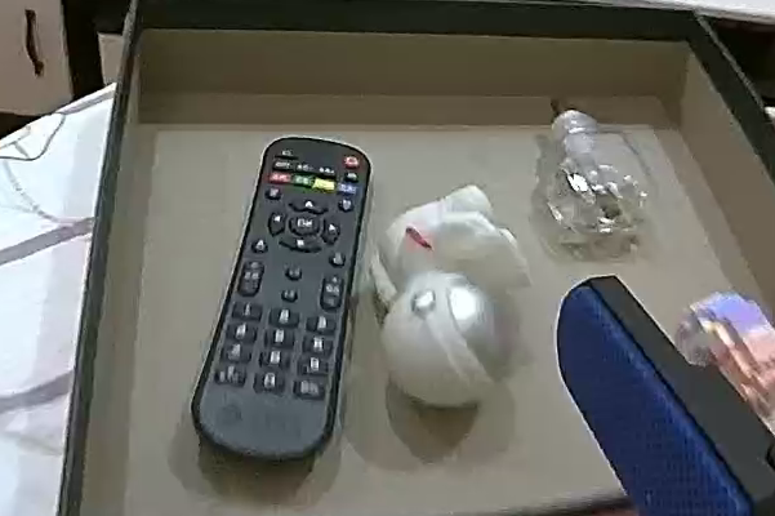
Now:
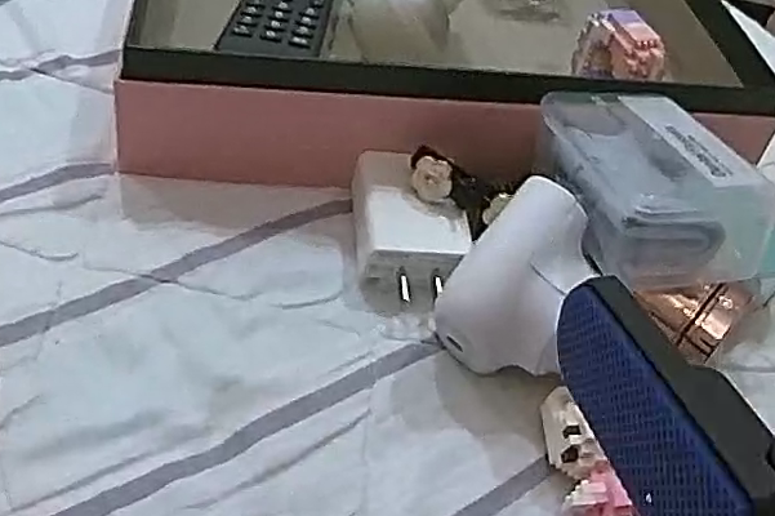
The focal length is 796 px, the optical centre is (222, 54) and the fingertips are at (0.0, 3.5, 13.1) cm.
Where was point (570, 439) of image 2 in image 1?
out of view
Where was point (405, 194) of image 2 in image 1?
out of view
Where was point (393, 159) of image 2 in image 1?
out of view
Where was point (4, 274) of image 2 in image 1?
out of view
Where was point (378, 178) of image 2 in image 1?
out of view
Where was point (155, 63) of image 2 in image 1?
out of view
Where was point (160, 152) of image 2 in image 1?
out of view
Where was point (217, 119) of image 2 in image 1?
out of view
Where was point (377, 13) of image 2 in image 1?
[417, 354]
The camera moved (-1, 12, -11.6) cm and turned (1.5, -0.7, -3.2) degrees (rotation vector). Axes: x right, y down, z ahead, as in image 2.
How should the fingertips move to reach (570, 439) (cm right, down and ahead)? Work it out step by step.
In image 1: out of view, so can't triangulate
Depth ≈ 20.2 cm
Right of the camera ≈ 10.5 cm
Down from the camera ≈ 11.5 cm
From the fingertips = (right, down, depth) - fingertips = (10.5, 11.5, 20.2) - (0.0, 3.5, 13.1) = (10.5, 8.0, 7.1) cm
Between the fingers? no
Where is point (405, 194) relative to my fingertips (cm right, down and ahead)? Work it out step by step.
In image 1: out of view, so can't triangulate
Depth ≈ 28.2 cm
Right of the camera ≈ 6.7 cm
Down from the camera ≈ 5.1 cm
From the fingertips = (right, down, depth) - fingertips = (6.7, 5.1, 28.2) - (0.0, 3.5, 13.1) = (6.7, 1.6, 15.1) cm
Between the fingers? no
